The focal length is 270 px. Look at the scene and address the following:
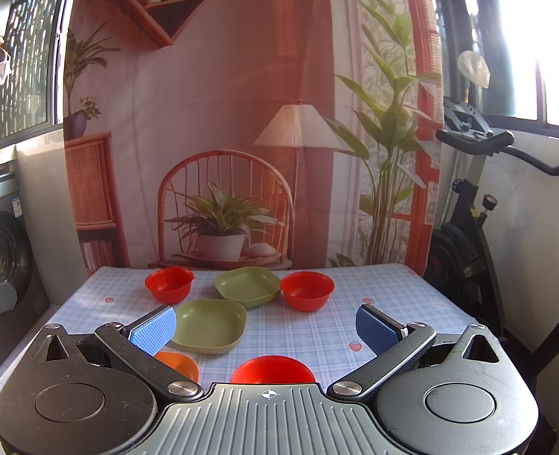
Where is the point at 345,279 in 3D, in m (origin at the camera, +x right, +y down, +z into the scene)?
(0.176, 0.136, 0.718)

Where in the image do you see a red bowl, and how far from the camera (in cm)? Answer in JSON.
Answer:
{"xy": [272, 368], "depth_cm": 38.3}

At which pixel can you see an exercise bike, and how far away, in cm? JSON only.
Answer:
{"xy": [472, 233], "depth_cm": 79.8}

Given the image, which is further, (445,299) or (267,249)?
(267,249)

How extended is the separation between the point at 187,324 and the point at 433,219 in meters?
0.845

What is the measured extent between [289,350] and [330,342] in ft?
0.265

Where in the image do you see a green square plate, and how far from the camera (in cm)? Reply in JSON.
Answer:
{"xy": [246, 285], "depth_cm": 67.5}

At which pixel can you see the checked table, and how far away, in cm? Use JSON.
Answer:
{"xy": [316, 331], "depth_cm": 51.9}

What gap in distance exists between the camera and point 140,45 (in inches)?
24.56

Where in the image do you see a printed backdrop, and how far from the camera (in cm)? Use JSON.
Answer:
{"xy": [241, 129], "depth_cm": 74.2}

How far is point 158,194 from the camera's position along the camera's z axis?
782 millimetres

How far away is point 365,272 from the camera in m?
0.758

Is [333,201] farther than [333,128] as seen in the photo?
Yes

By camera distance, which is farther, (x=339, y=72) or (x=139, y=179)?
(x=139, y=179)

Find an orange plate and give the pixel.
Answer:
[177,365]

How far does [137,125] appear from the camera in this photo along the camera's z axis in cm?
70.6

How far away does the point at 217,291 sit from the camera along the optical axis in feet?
2.147

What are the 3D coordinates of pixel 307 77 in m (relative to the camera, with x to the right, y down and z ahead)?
(0.082, -0.421, 0.705)

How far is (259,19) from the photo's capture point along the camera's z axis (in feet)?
2.082

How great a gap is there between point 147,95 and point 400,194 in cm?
83.0

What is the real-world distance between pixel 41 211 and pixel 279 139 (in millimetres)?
1323

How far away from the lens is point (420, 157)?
2.645 ft

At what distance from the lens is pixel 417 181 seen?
2.728ft
